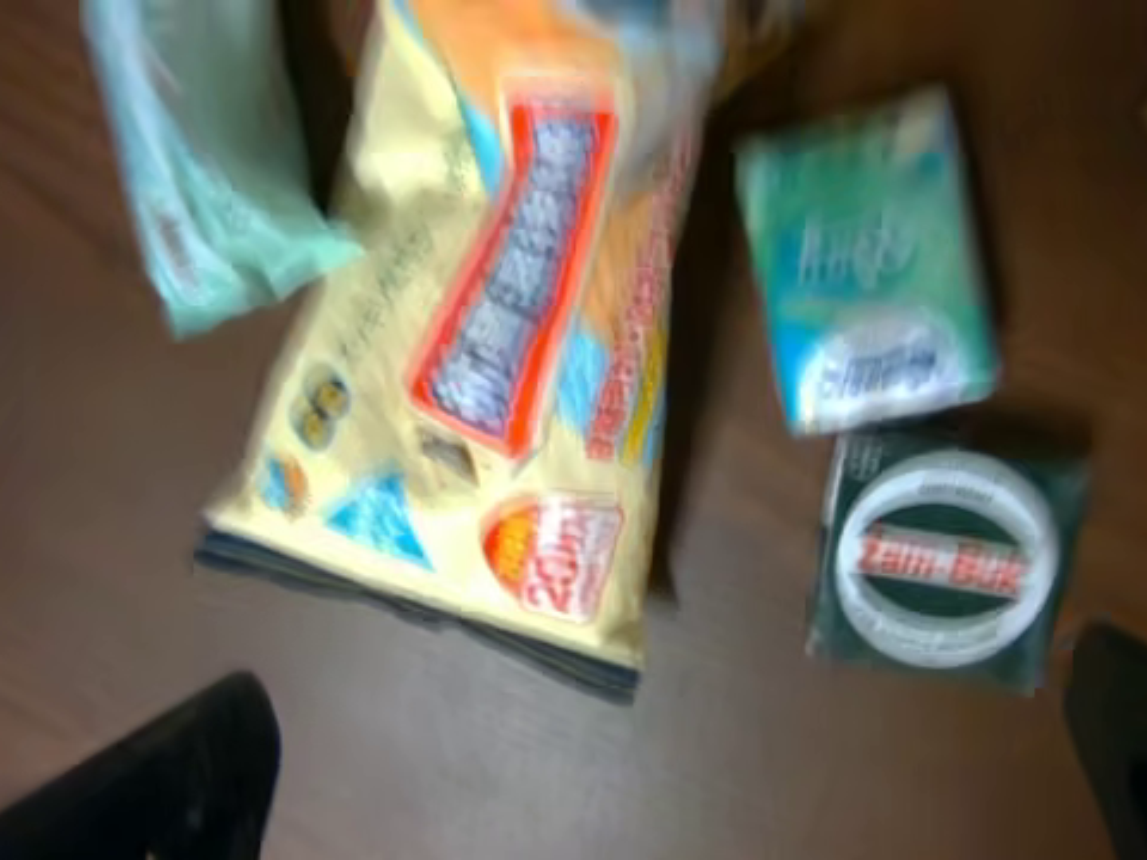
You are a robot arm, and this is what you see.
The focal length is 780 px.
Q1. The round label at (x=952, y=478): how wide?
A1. 5.7 cm

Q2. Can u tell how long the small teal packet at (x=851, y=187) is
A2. 7.6 cm

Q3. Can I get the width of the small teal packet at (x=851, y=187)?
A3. 5.2 cm

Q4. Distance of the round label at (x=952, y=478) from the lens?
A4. 20.5 cm

